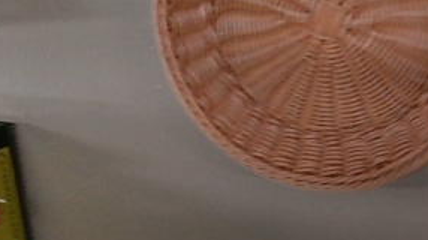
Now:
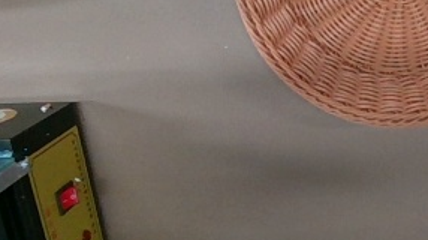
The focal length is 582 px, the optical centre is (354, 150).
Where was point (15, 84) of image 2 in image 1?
out of view
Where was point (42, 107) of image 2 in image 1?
out of view
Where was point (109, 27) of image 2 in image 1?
[48, 54]
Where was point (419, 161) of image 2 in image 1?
[345, 221]
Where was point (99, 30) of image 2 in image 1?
[37, 56]
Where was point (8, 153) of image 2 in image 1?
out of view
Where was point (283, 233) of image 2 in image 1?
out of view
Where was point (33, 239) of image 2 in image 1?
out of view
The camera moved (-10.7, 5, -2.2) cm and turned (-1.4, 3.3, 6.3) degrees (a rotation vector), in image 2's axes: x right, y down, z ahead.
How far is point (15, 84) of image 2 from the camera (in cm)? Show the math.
In image 1: out of view, so can't triangulate
Estimated depth ≈ 61.8 cm
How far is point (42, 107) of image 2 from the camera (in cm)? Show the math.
In image 1: out of view, so can't triangulate
Estimated depth ≈ 59.3 cm
